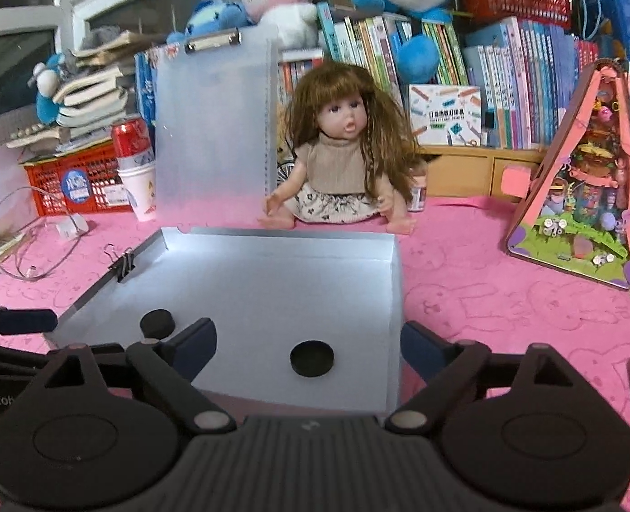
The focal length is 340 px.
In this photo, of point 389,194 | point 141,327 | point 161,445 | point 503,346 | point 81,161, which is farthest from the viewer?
point 81,161

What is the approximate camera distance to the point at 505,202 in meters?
0.477

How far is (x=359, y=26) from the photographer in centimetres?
47.2

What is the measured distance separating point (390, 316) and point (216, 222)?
328 millimetres

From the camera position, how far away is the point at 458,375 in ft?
0.242

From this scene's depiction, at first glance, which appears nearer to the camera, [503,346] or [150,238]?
[503,346]

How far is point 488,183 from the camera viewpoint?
491 mm

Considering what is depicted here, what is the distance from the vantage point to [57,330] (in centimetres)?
24.3

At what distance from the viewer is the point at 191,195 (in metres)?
0.517

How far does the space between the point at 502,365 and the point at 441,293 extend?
25.2 cm

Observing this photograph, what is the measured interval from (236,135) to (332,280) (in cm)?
28.7

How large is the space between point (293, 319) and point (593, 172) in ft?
1.178

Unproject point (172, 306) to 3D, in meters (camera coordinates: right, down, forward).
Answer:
(-0.145, 0.052, 0.319)

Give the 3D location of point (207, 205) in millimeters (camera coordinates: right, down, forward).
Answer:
(-171, -79, 513)

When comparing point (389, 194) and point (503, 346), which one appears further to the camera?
point (389, 194)

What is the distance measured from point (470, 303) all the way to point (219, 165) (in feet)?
1.331

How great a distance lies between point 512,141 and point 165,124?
23.15 inches

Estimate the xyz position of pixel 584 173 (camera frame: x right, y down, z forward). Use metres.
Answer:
(0.300, -0.087, 0.278)

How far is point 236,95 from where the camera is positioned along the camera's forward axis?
1.546 feet

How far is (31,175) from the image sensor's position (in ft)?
1.975

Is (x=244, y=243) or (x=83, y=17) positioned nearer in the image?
(x=244, y=243)

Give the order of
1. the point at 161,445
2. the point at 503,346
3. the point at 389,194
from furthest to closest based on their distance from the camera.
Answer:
the point at 389,194 > the point at 503,346 > the point at 161,445

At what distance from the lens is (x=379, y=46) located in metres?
0.481
